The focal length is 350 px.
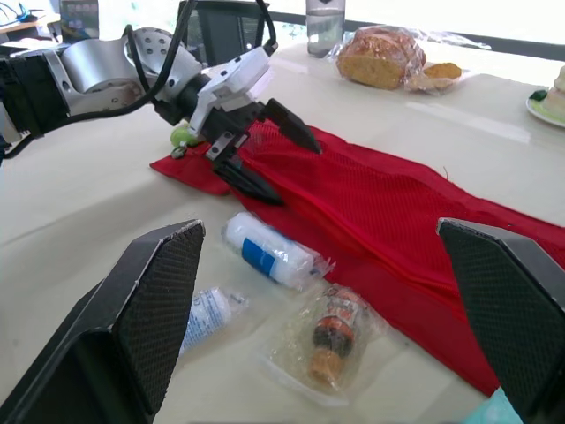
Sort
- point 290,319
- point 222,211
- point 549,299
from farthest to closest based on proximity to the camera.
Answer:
point 222,211 → point 290,319 → point 549,299

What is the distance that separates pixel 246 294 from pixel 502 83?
0.600 metres

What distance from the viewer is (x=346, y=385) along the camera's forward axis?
0.708 feet

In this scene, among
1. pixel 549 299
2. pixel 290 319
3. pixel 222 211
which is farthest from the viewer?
pixel 222 211

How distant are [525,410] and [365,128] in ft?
1.512

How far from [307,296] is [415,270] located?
88 mm

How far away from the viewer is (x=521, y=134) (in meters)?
0.461

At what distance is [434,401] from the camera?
20.6 cm

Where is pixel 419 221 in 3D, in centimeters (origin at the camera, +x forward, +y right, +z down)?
(31.8, 12.4, 0.9)

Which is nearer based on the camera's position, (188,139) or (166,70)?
(166,70)

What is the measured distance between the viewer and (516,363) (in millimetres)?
69

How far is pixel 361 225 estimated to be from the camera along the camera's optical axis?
32.1 centimetres

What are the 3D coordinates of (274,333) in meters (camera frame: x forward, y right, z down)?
(0.247, -0.007, 0.087)

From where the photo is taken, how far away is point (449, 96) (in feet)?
1.884

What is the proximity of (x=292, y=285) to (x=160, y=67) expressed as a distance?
0.224 m

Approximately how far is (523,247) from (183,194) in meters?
0.353

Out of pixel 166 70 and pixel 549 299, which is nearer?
pixel 549 299

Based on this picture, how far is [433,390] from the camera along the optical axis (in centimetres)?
21.2

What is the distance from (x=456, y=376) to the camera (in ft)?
0.713

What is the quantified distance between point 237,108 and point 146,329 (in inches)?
11.10

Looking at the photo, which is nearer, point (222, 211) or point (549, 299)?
point (549, 299)

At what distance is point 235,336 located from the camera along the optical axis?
0.247 meters

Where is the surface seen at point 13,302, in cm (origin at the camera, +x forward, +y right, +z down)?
(28.1, -21.9, 7.4)
